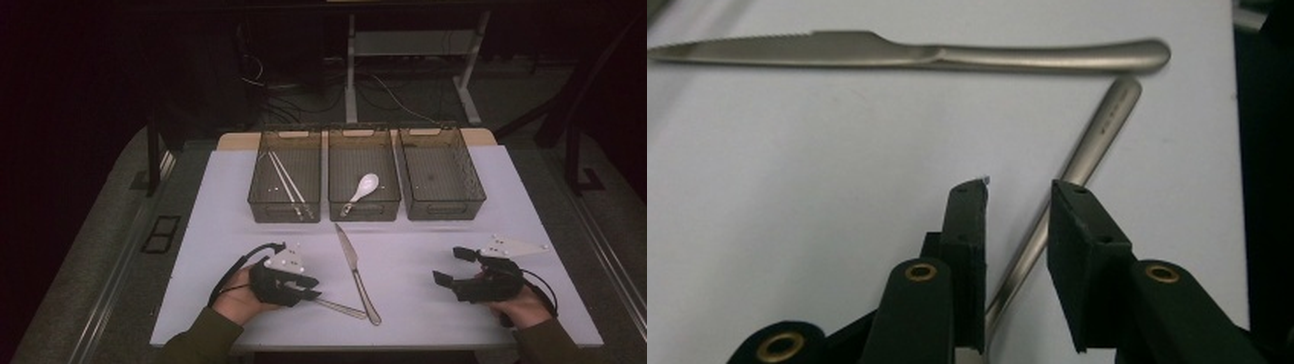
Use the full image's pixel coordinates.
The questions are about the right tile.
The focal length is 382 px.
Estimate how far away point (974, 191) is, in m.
0.098
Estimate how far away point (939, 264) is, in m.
0.072
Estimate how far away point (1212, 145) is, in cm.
15.9
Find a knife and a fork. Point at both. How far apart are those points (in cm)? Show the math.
Knife: at (876, 50), depth ≈ 16.6 cm
Fork: at (1087, 150), depth ≈ 15.3 cm
Gap across the image ≈ 9.9 cm
Depth gap = 16.6 - 15.3 = 1.3 cm
Straight-line distance = √(gap across the image² + depth gap²) = √(9.9² + 1.3²) = 10.0 cm
